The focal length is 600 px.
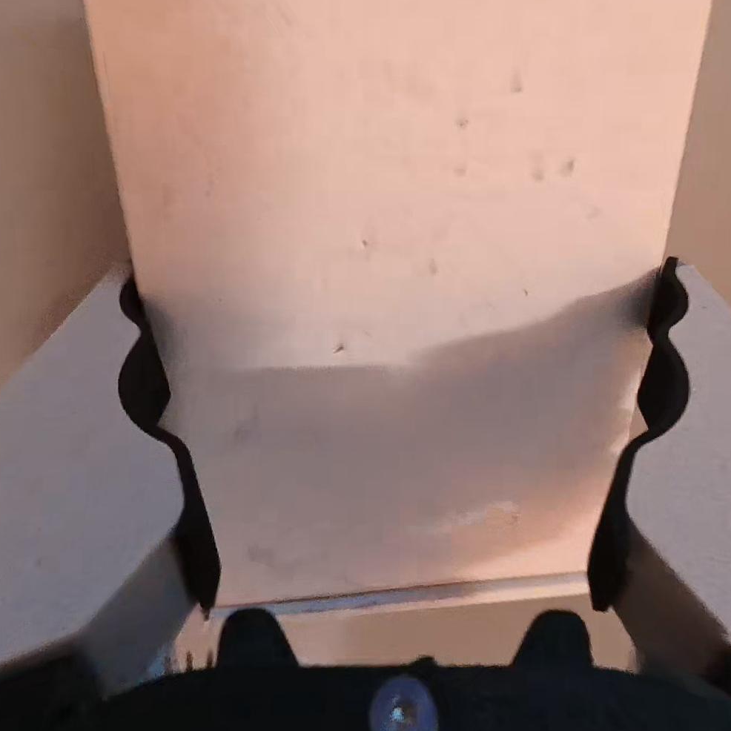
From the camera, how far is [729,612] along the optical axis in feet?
0.20

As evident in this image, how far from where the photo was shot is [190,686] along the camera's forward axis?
2.24 inches

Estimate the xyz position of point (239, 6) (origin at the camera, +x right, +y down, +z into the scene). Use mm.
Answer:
(-20, -58, 91)

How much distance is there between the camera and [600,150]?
4.10 inches

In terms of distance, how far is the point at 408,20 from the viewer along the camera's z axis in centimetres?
9.2

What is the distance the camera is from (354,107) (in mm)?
99

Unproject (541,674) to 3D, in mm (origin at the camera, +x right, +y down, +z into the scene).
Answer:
(16, 26, 55)

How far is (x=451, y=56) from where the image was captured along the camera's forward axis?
3.75 inches

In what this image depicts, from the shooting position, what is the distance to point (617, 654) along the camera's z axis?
0.862 feet

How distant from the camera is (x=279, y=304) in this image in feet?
0.39

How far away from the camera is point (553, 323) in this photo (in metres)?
0.12
